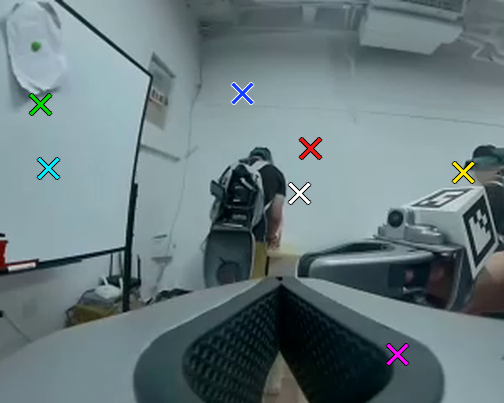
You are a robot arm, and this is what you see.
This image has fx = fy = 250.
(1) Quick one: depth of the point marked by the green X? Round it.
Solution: approx. 0.7 m
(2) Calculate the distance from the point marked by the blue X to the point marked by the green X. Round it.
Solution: approx. 2.3 m
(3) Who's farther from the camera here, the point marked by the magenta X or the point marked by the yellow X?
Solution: the point marked by the yellow X
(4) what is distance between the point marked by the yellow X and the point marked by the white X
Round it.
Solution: approx. 1.9 m
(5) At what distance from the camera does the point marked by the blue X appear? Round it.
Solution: approx. 2.6 m
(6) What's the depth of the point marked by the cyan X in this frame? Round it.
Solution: approx. 0.7 m
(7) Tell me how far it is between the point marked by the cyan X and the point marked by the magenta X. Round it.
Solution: approx. 1.0 m
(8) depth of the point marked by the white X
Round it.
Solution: approx. 2.5 m
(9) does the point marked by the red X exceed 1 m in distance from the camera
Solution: yes
